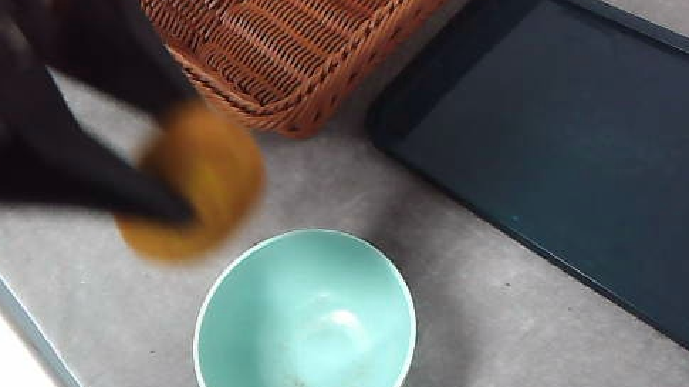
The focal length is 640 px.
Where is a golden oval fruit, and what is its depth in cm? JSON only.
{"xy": [191, 185], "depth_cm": 21.8}
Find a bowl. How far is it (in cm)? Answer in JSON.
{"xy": [303, 339], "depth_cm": 38.5}
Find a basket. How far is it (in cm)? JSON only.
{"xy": [274, 29], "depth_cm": 48.5}
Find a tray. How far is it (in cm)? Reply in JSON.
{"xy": [571, 141], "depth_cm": 38.5}
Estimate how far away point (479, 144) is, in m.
0.403
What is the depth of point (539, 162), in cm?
38.6
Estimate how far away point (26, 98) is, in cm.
18.9
